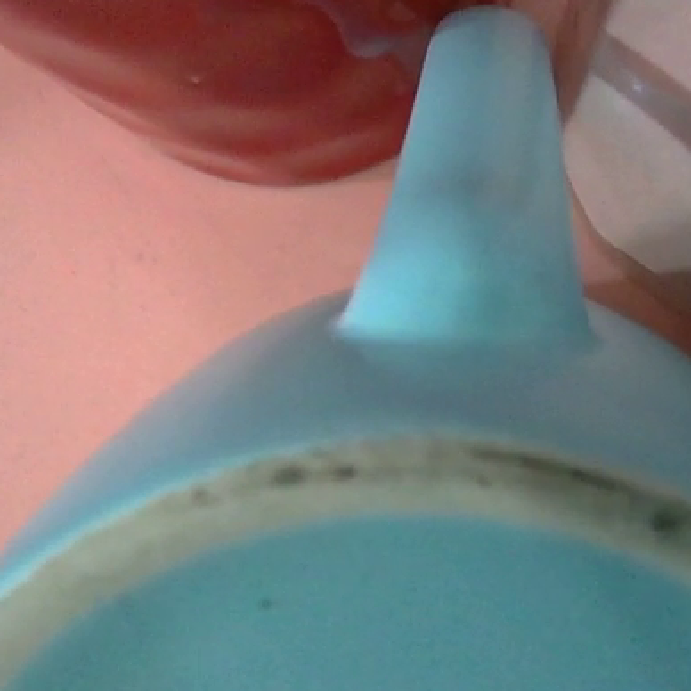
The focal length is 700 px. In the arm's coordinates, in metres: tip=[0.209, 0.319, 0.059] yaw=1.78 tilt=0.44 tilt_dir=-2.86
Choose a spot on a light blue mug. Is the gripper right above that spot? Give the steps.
Light blue mug: at (451, 535)
Where the gripper would land: (461, 552)
Error right in the picture ≈ 0.001 m
Error up in the picture ≈ 0.024 m
Picture right, in the arm's axes = (cos(yaw), sin(yaw)) = (cos(1.78), sin(1.78)) = (-0.208, 0.978)
Picture up, in the arm's axes = (-sin(yaw), cos(yaw)) = (-0.978, -0.208)
Move = error right × picture right + error up × picture up = 0.001 × (-0.208, 0.978) + 0.024 × (-0.978, -0.208) = (-0.024, -0.004) m
New position = tip + move = (0.209, 0.319) + (-0.024, -0.004) = (0.185, 0.315) m
Length of the move = √((-0.024)² + (-0.004)²) = 0.024 m
Lined up (within 0.02 m)? 0.024 ≥ 0.02, so no
